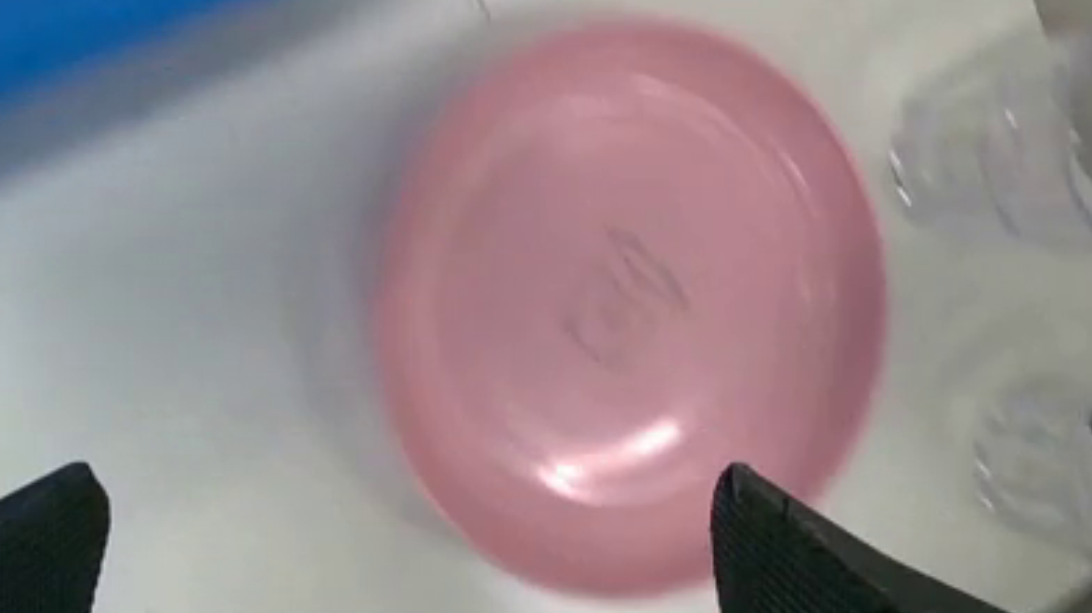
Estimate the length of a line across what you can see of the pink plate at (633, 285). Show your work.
Real size ≈ 19.7 cm
Opposite edges: (412, 468), (838, 140)
Size in pixels = √((838 - 412)² + (468 - 140)²) = 538 px
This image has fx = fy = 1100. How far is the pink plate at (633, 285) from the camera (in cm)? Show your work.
Distance from the camera = focal length · real size / size in pixels = 1100 · 19.7 / 538 = 40.3 cm
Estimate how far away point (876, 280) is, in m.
0.41
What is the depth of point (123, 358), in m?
0.34
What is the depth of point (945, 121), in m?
0.43
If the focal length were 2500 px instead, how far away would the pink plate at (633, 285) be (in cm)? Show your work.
Distance from the camera = focal length · real size / size in pixels = 2500 · 19.7 / 538 = 91.5 cm
